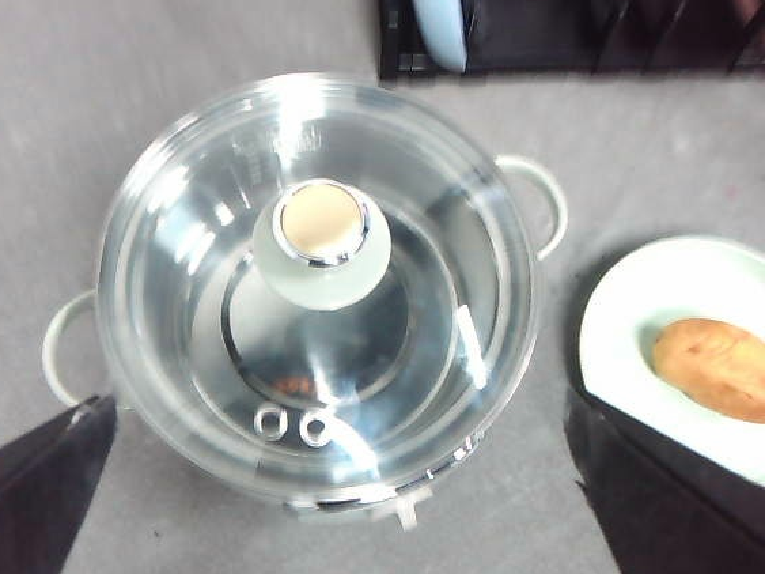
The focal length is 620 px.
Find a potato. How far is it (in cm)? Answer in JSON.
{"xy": [714, 367], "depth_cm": 42.1}
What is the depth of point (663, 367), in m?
0.45
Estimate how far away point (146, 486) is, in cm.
43.1
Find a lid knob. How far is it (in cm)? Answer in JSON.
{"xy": [319, 241], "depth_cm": 28.9}
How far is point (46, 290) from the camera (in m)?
0.48
